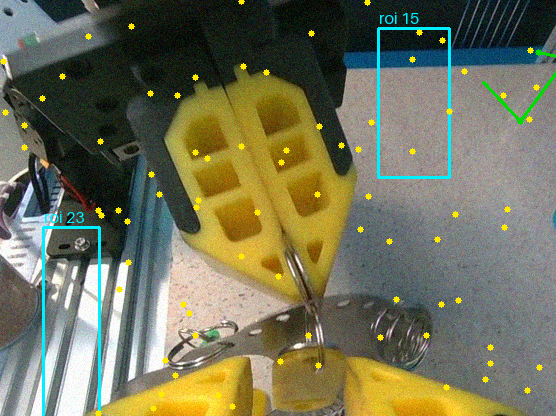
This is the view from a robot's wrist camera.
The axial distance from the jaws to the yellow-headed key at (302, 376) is 1 centimetre.
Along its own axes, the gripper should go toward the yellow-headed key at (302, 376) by 0 centimetres right and 1 centimetre down.
